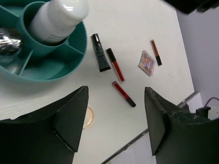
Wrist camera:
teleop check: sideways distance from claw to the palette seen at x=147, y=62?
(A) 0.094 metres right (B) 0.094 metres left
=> A
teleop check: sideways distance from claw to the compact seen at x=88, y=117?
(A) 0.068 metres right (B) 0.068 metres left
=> B
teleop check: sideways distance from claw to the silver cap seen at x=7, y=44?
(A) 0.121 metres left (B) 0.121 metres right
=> A
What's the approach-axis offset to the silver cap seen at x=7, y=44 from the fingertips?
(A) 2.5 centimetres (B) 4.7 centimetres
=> B
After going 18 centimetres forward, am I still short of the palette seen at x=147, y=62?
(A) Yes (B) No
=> A
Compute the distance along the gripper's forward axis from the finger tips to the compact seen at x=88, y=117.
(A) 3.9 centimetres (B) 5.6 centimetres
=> B
